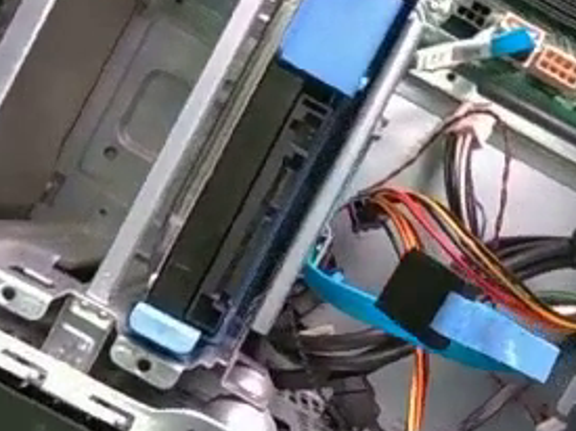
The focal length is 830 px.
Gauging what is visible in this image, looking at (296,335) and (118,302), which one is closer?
(118,302)

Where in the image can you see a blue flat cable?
[442,323]

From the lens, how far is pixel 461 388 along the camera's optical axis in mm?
356

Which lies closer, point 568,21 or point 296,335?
point 296,335

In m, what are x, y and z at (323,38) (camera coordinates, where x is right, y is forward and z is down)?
(0.009, 0.200, -0.042)

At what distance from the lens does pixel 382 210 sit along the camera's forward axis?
317mm

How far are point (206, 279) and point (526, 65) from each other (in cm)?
19.3

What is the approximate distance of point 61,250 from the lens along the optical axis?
0.840ft

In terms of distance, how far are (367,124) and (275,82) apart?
2.6 centimetres

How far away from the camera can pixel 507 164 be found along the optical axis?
352 mm

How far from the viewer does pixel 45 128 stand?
0.305m

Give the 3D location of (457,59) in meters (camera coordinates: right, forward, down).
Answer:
(0.060, 0.295, -0.055)

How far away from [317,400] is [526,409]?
0.386ft

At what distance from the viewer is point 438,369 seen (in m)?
0.357

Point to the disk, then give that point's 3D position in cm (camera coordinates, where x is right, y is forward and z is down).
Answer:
(260,183), at (-0.7, 20.4, -0.8)

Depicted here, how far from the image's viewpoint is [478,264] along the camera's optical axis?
0.921 ft

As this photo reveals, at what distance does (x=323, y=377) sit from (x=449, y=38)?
0.150 m

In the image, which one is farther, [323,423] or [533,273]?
[533,273]

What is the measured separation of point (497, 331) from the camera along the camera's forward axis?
157mm
